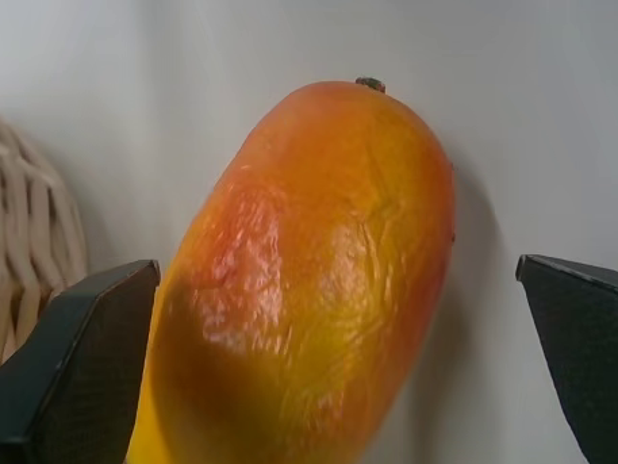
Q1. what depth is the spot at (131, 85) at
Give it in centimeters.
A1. 19.3 cm.

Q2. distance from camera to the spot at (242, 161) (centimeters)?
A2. 10.3 cm.

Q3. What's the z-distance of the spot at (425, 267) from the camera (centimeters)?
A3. 9.3 cm.

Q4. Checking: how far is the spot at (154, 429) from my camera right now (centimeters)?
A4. 8.8 cm.

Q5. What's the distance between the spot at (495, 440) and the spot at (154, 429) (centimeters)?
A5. 7.5 cm.

